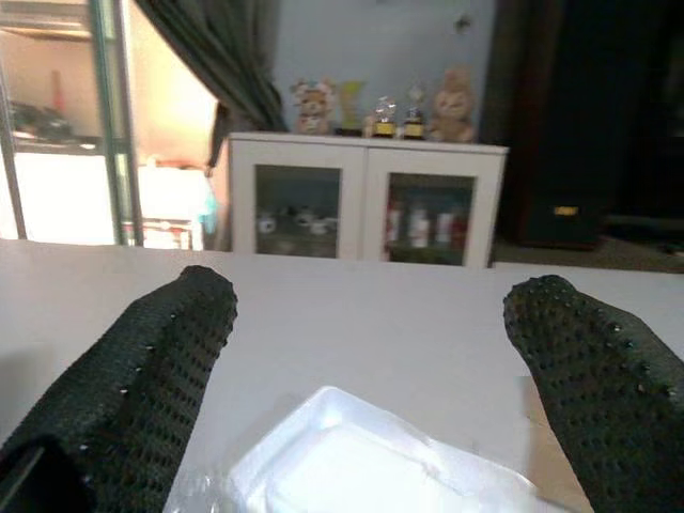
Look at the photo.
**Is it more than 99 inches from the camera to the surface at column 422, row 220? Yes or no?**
no

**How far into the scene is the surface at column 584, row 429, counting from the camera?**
3.0 inches

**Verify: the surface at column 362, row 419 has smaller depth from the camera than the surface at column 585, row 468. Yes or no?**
no

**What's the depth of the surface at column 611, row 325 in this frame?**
2.9 inches

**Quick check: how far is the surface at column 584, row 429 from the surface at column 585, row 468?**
0.3 inches

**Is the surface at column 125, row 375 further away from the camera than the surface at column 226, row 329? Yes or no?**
no

